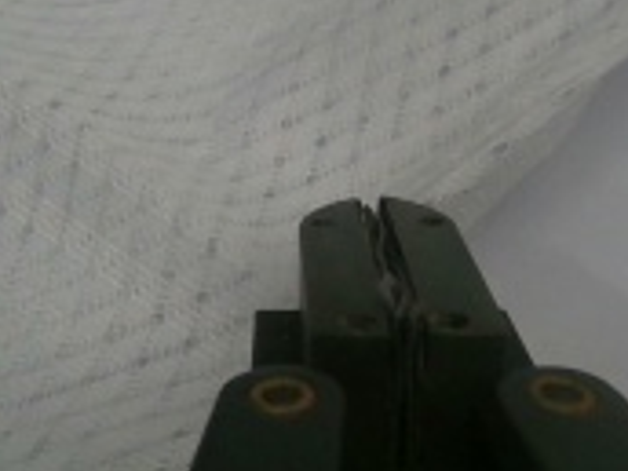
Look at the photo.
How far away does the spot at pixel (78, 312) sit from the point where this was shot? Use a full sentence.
Looking through the camera, the spot at pixel (78, 312) is about 13.1 cm away.
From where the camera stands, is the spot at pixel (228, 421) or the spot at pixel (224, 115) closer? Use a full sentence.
In the depth comparison of the spot at pixel (228, 421) and the spot at pixel (224, 115), the closer one is the spot at pixel (228, 421).
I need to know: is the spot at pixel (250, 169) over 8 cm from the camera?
yep
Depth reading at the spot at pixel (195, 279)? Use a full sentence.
The spot at pixel (195, 279) lies at roughly 13.1 cm from the camera.
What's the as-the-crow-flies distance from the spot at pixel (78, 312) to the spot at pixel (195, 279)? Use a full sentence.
The spot at pixel (195, 279) lies at a distance from the spot at pixel (78, 312) of about 2.0 cm.
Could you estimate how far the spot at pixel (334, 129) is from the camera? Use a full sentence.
The spot at pixel (334, 129) lies at roughly 13.6 cm from the camera.
